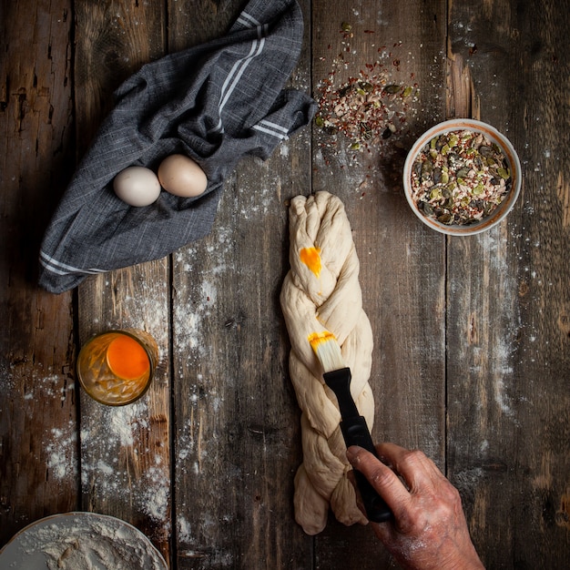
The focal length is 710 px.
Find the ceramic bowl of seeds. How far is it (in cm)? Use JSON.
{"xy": [462, 177], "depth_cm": 78.4}
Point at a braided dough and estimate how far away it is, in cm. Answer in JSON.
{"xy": [338, 315], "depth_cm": 77.5}
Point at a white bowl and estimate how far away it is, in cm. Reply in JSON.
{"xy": [493, 138], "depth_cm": 78.3}
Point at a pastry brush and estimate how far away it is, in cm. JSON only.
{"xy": [349, 418], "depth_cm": 74.4}
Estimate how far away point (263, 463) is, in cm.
82.5
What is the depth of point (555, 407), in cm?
82.6
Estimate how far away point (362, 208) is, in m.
0.82
